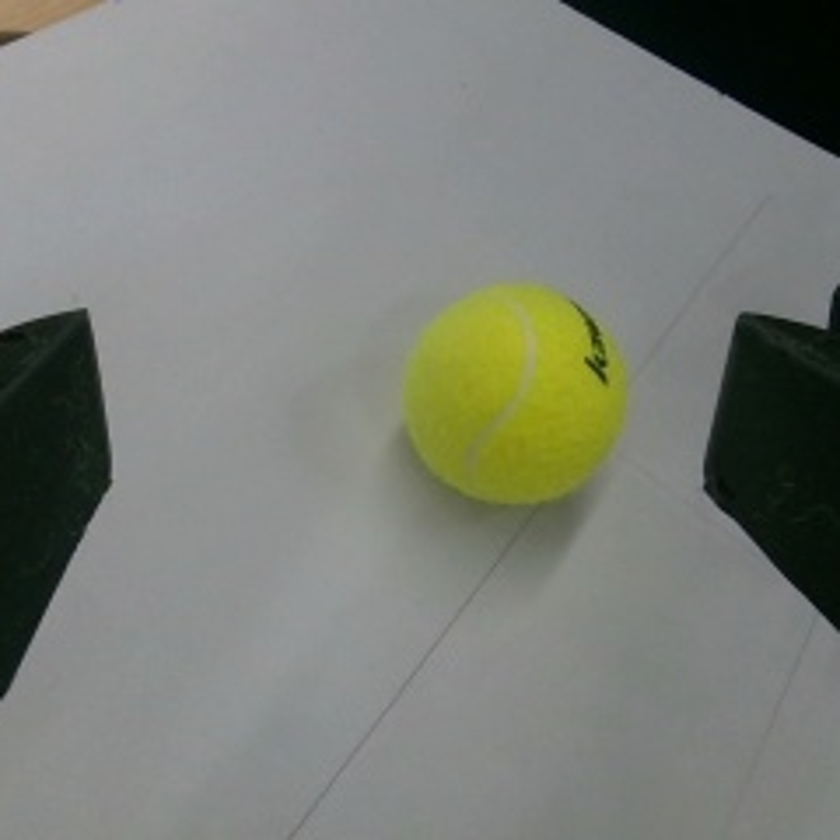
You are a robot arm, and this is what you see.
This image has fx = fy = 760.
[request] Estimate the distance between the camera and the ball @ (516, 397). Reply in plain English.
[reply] Roughly 203 millimeters.
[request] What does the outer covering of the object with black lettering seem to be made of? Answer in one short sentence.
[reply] It seems to be covered in fuzzy felt.
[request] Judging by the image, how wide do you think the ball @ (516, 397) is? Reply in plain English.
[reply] I'd estimate 62 millimeters.
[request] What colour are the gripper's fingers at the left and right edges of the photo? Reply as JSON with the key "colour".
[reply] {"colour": "black"}
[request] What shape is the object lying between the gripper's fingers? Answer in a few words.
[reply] Round, like a sphere
